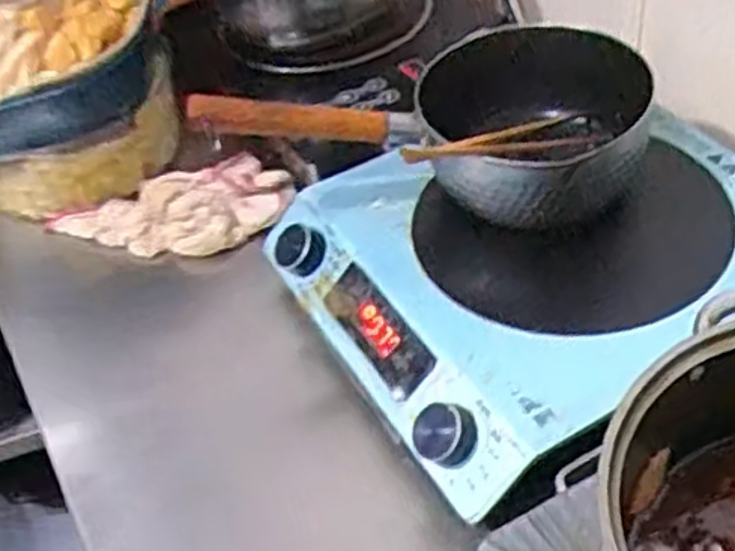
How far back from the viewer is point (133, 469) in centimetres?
107.6

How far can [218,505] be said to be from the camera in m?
1.037

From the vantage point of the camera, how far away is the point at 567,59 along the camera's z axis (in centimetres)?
71.1

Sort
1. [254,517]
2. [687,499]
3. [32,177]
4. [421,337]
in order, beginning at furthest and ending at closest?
1. [254,517]
2. [32,177]
3. [421,337]
4. [687,499]

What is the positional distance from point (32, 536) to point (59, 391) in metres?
0.613

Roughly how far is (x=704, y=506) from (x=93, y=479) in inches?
32.09

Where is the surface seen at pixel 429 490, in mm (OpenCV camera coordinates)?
(43, 149, 624)

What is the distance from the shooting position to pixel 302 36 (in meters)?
0.927

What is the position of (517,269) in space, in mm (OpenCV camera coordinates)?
(116, -5, 694)

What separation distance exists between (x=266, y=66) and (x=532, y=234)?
1.353ft

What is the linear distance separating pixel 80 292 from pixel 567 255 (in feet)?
1.707

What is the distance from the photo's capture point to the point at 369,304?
26.52 inches

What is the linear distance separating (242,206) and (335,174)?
115 millimetres

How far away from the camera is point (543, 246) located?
0.692 m

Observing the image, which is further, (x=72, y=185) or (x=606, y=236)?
(x=72, y=185)

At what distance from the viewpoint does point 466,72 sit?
0.697 metres

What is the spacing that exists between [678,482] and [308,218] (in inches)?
14.72

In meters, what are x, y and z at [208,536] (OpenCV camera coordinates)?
(-0.182, 0.301, 1.059)

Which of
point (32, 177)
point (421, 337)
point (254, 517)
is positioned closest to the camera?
point (421, 337)

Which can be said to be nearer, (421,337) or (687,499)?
(687,499)

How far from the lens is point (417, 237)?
70.0cm

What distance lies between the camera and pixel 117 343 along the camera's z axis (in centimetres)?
98.0

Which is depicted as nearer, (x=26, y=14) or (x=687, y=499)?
(x=687, y=499)
